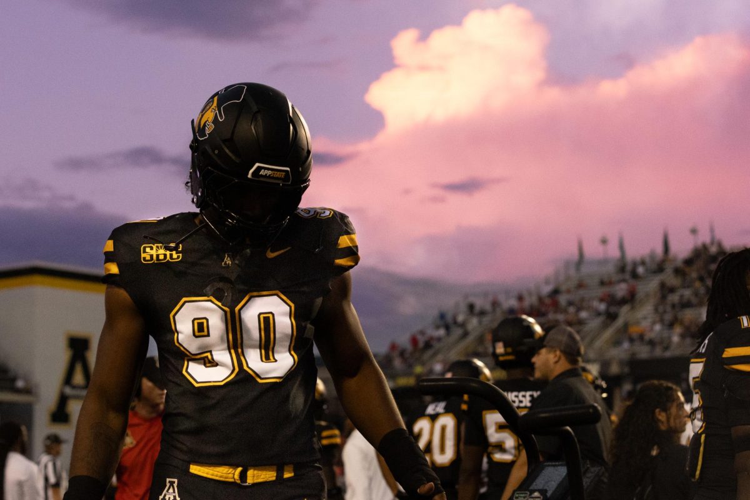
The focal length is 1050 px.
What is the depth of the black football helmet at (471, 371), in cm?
741.8
